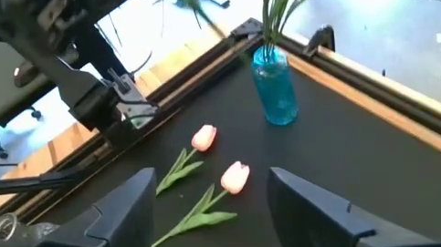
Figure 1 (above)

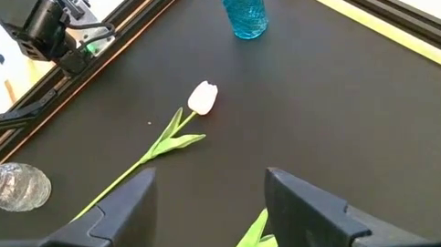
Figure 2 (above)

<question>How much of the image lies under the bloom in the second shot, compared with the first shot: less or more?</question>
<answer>More.</answer>
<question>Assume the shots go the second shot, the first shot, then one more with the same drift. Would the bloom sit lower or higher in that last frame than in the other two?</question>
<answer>Lower.</answer>
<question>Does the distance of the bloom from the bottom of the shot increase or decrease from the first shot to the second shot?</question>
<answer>Increase.</answer>
